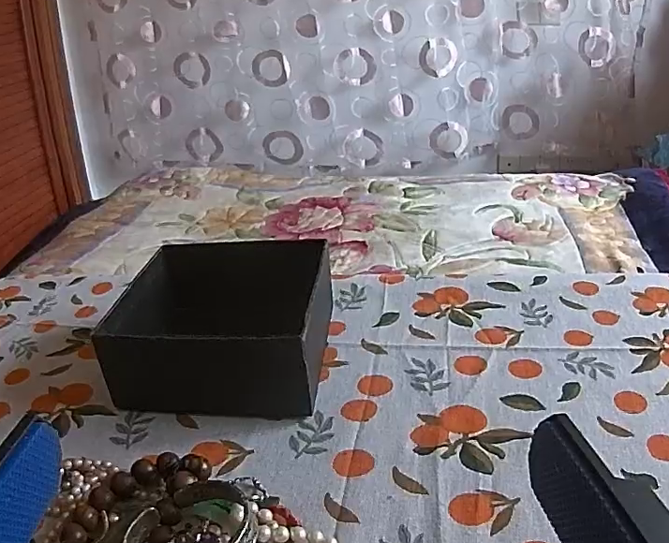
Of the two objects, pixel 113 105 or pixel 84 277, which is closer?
pixel 84 277

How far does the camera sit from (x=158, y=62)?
215.3 cm

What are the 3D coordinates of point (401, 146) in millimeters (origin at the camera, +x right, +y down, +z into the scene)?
(263, -484, 2204)

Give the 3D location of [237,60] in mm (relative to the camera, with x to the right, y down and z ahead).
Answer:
(-370, -822, 2121)

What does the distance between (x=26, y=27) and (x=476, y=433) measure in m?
1.413

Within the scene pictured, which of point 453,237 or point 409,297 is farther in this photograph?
point 453,237

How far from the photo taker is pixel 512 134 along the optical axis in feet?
6.920

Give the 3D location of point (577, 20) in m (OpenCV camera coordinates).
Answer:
(0.913, -0.919, 1.860)

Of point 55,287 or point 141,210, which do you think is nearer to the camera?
point 55,287

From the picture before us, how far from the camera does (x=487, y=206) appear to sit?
1288mm

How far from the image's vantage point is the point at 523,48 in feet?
6.428

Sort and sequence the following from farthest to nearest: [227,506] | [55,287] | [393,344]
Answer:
[55,287], [393,344], [227,506]

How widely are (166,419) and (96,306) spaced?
0.586ft

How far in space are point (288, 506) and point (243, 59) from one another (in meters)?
2.103

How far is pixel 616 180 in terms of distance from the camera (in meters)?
1.373

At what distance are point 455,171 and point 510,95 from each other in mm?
375

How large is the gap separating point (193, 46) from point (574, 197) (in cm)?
156.2

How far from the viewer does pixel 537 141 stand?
2.093 meters

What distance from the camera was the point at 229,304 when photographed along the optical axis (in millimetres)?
423

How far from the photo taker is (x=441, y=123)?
2.140 m

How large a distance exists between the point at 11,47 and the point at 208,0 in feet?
3.419

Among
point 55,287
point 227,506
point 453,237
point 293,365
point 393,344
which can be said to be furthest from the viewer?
point 453,237

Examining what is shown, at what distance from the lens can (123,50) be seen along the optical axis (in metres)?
2.140
